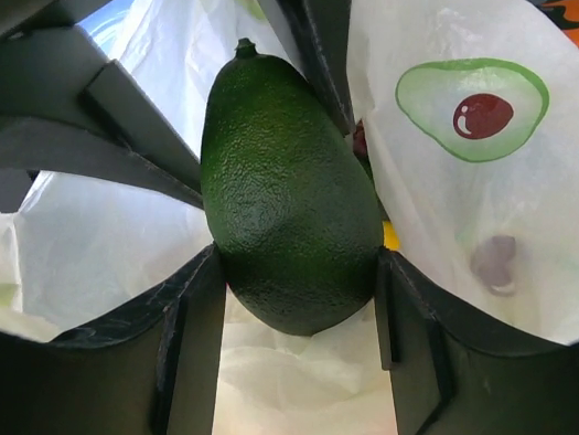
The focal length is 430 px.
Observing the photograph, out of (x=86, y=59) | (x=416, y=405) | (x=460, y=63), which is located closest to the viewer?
(x=416, y=405)

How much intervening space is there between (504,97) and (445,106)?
2.3 centimetres

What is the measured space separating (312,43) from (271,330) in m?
0.096

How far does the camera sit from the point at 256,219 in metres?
0.127

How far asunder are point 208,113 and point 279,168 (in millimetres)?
33

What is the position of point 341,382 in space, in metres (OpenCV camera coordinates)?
(0.018, 0.056, 0.147)

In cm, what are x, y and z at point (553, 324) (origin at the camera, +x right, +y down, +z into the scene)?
(9.0, 3.7, 14.3)

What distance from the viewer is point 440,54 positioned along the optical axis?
0.175 m

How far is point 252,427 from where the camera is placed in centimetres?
15.2

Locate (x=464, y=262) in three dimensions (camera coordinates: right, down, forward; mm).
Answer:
(64, 16, 155)

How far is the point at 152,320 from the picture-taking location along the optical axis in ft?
0.280

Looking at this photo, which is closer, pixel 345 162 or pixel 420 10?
pixel 345 162

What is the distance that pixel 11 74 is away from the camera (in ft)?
0.291

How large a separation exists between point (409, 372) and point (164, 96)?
0.705 ft

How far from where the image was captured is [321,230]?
0.412ft

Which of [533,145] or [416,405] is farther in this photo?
[533,145]

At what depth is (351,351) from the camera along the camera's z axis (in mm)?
145

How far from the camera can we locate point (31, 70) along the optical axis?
97 mm

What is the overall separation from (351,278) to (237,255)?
0.035 meters

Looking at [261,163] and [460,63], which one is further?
[460,63]

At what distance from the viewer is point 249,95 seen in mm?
132

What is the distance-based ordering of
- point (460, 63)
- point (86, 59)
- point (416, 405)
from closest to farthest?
point (416, 405)
point (86, 59)
point (460, 63)

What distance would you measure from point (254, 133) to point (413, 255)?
7.4 centimetres
